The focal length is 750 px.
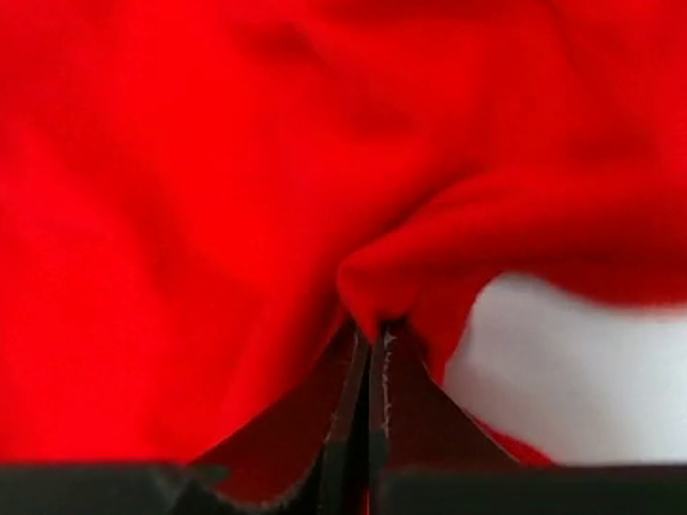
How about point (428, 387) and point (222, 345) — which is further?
point (222, 345)

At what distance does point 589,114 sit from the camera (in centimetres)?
13.1

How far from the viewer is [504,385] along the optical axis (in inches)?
5.90

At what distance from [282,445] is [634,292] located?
8.0cm

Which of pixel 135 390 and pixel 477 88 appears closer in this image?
pixel 477 88

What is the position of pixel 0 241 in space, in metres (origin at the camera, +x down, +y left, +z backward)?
(-0.004, 0.075, -0.170)

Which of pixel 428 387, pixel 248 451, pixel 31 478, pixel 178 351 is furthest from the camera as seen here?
pixel 178 351

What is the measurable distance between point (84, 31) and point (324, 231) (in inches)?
2.71

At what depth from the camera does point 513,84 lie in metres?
0.14

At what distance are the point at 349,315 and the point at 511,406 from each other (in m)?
0.04

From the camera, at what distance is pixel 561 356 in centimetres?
14.5

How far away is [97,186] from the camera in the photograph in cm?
15.9

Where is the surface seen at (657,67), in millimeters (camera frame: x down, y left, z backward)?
(-33, -55, -125)

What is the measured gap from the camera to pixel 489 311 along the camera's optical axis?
0.489 feet

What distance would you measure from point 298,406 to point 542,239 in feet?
0.19

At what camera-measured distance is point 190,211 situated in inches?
6.15

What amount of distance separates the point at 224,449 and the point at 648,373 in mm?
87

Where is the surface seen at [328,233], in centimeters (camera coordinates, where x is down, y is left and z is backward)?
(-0.5, 0.3, -14.3)

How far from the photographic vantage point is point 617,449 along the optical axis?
0.14 metres

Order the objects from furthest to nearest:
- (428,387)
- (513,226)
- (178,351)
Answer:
(178,351) > (513,226) > (428,387)

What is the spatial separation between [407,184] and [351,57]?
0.086ft

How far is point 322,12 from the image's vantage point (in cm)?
14.2

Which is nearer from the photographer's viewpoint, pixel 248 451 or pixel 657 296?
pixel 248 451
